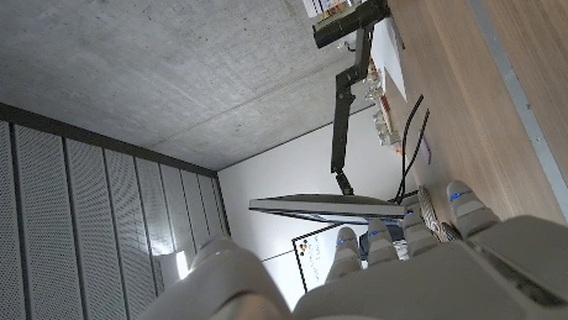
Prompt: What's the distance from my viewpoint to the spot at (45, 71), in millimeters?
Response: 1330

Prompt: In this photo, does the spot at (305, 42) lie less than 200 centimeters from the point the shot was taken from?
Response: Yep.

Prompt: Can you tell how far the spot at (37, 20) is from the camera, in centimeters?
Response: 113.9

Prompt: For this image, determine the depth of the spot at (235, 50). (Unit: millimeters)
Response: 1438

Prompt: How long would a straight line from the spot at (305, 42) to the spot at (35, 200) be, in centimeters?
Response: 140.6

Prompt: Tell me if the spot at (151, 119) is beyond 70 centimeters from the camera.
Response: Yep.

